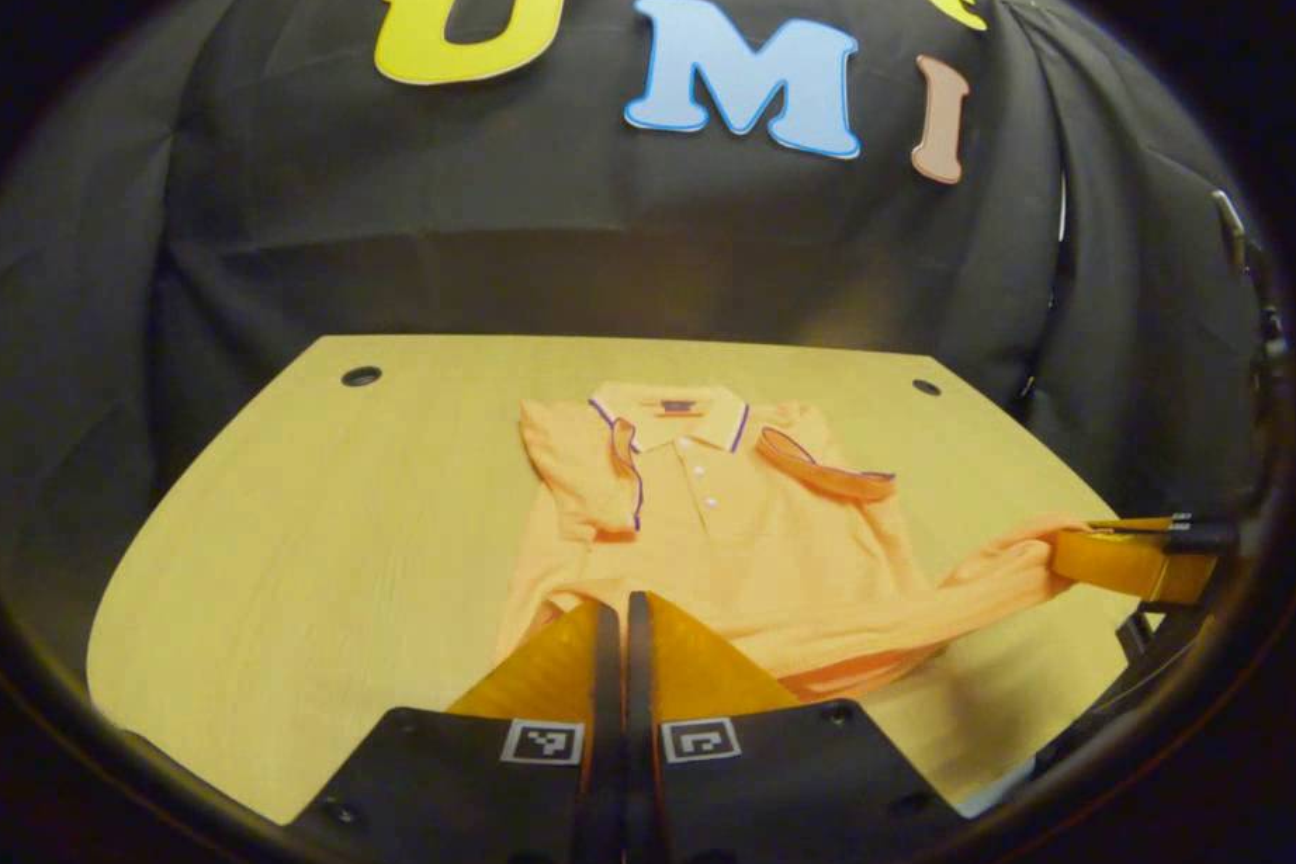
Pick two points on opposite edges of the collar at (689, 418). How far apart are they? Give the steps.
True size ≈ 16.4 cm
Edges: (601, 416), (745, 420)
Size in the image = √((745 − 601)² + (420 − 416)²) = 144 px
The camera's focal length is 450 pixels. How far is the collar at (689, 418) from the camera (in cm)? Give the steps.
Distance = focal length × true size / size in the image = 450 × 16.4 / 144 = 51.2 cm
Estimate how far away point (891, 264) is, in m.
0.700
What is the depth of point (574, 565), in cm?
30.5
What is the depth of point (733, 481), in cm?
40.9
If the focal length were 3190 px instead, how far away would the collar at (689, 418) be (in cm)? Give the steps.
Distance = focal length × true size / size in the image = 3190 × 16.4 / 144 = 363.3 cm
